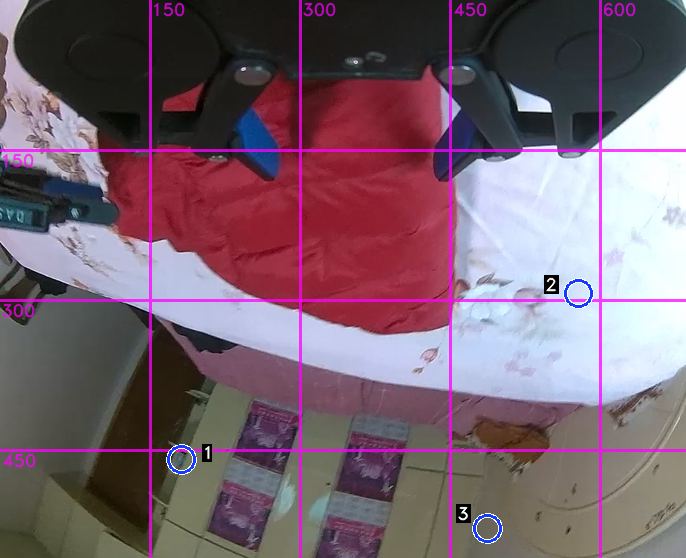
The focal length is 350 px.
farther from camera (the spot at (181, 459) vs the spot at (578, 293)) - The spot at (181, 459)
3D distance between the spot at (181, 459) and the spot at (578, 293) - 3030 mm
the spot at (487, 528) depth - 1487 mm
